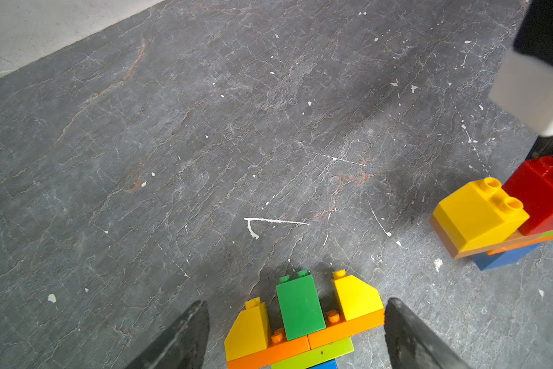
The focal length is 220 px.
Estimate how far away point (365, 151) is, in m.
0.25
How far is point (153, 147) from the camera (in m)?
0.27
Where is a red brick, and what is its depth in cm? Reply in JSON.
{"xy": [549, 192], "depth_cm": 13.6}
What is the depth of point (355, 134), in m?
0.26
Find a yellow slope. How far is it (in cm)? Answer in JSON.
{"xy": [479, 212], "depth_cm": 14.2}
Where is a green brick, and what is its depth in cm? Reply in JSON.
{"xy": [299, 306], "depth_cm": 17.4}
